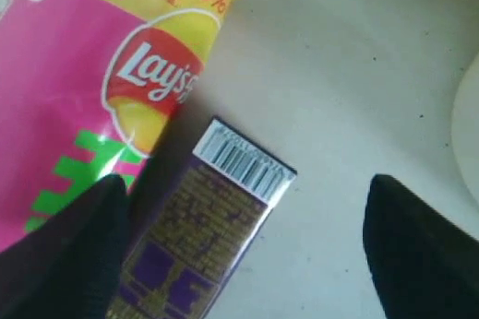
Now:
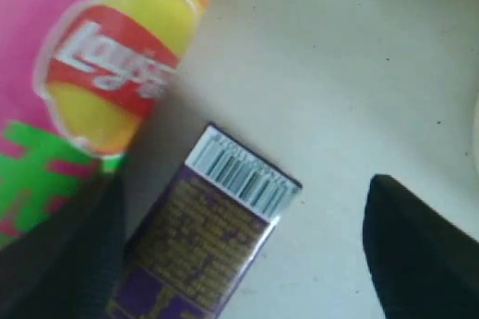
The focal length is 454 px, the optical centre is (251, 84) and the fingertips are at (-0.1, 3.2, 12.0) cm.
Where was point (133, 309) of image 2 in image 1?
[148, 282]
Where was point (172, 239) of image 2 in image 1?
[181, 219]
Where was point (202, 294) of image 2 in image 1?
[209, 268]
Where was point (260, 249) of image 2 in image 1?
[260, 228]
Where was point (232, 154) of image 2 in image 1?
[234, 144]
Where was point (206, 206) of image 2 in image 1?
[212, 191]
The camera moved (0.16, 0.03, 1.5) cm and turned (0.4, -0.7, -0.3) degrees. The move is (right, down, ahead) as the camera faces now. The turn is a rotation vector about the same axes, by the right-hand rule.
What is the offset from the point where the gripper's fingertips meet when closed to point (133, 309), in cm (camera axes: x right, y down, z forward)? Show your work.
Same point in image 1: (148, 282)
Lens distortion: small
Without the rotation = (148, 282) rotated by (-0.4, 0.7, 0.3) degrees = (152, 285)
Shift in y = 285 - 309 = -24 px
Pixels from centre = 285 - 84 = 201 px
Depth = (focal length · move down - pixels from centre · move ahead) / shift = (454 · 0.03 - 201 · 1.5) / (-24) = (13.62 - 301.5) / (-24) = -287.88 / (-24) = 12.0 cm
Right of the camera = (x - centre x) · depth / focal length = (133 - 251) · 12.0 / 454 = -3.1 cm
Down from the camera = (y - centre y) · depth / focal length = (309 - 84) · 12.0 / 454 = 5.9 cm
From the fingertips = (right, down, depth) - fingertips = (-3.1, 5.9, 12.0) - (-0.1, 3.2, 12.0) = (-3.0, 2.7, 0.0) cm
Would closing now pinch that exact spot? no
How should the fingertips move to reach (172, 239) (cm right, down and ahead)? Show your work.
Same point in image 1: (181, 219)
Lens distortion: small
Without the rotation = (181, 219) rotated by (-0.4, 0.7, 0.3) degrees = (186, 222)
Shift in y = 222 - 239 = -17 px
Pixels from centre = 222 - 84 = 138 px
Depth = (focal length · move down - pixels from centre · move ahead) / shift = (454 · 0.03 - 138 · 1.5) / (-17) = (13.62 - 207) / (-17) = -193.38 / (-17) = 11.4 cm
Right of the camera = (x - centre x) · depth / focal length = (172 - 251) · 11.4 / 454 = -2.0 cm
Down from the camera = (y - centre y) · depth / focal length = (239 - 84) · 11.4 / 454 = 3.9 cm
From the fingertips = (right, down, depth) - fingertips = (-2.0, 3.9, 11.4) - (-0.1, 3.2, 12.0) = (-1.9, 0.7, -0.6) cm
Would closing now pinch that exact spot? yes
